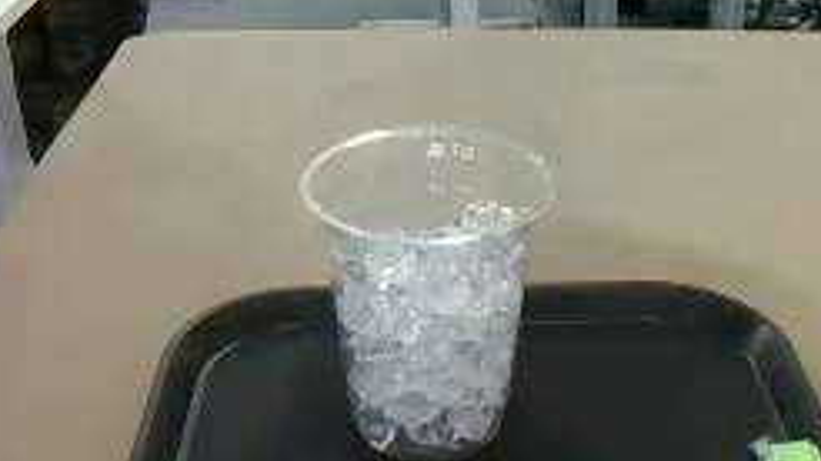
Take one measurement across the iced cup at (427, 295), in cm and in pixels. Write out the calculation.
Actual size ≈ 12.7 cm
Edge pixels: (427, 128), (427, 459)
Apparent size = 459 - 128 = 331 px
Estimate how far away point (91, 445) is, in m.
0.461
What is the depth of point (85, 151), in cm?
71.3
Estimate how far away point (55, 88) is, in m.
2.408
